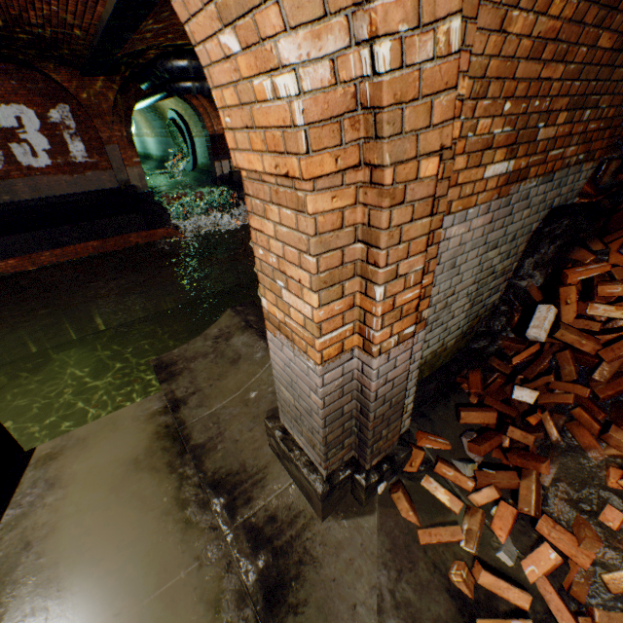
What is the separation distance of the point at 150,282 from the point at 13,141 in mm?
6347

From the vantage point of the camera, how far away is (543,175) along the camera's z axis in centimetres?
271

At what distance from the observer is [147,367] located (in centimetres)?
1213

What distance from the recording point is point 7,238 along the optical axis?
1005cm

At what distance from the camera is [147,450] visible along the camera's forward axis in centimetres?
332

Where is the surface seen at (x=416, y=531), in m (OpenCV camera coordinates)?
(0.78, 1.64, 2.33)

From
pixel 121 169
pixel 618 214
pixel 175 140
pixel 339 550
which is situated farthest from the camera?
pixel 175 140

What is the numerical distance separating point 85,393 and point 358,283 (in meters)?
12.9

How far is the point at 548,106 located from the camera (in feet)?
7.30

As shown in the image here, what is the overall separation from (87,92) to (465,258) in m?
14.4

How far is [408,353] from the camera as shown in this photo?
6.63 ft

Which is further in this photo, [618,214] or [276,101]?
[618,214]

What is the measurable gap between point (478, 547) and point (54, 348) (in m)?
14.7

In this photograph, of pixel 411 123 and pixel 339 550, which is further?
pixel 339 550

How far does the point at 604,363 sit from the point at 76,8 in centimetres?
892

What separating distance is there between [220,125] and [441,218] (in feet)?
51.2

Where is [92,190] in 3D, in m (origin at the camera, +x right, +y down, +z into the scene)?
(-8.87, -4.92, 12.65)

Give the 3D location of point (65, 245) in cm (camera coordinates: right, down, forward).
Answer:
(-868, -232, 1100)

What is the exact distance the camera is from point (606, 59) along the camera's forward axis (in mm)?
2363

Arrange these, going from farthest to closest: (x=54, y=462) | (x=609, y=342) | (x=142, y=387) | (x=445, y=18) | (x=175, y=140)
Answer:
(x=175, y=140) → (x=142, y=387) → (x=54, y=462) → (x=609, y=342) → (x=445, y=18)

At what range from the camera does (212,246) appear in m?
14.4

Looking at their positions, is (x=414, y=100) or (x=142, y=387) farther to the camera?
(x=142, y=387)

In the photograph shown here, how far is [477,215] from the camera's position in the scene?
7.70 feet
